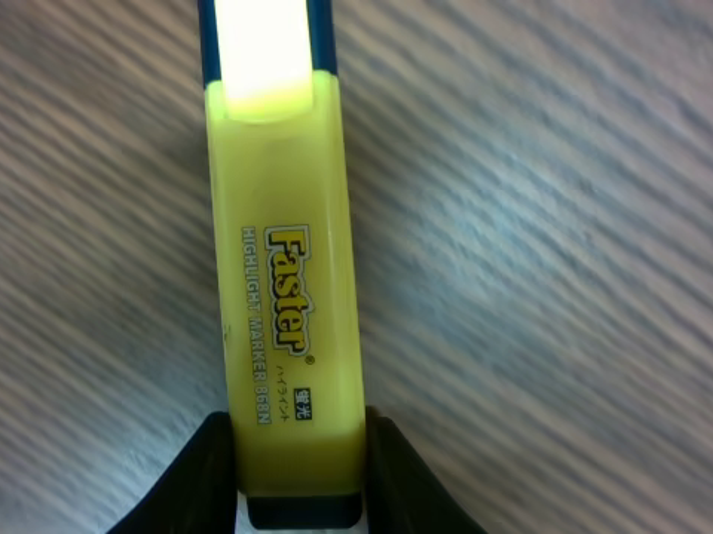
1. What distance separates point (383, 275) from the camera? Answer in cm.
Looks like 9.8 centimetres.
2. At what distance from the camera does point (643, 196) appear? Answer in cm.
About 9.9 centimetres.
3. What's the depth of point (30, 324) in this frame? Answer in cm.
Estimated at 9.6 centimetres.
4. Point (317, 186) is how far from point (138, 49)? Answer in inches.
Estimated: 2.0 inches.
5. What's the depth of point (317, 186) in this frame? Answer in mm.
I'd say 80 millimetres.
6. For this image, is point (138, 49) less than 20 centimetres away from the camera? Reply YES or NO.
YES.
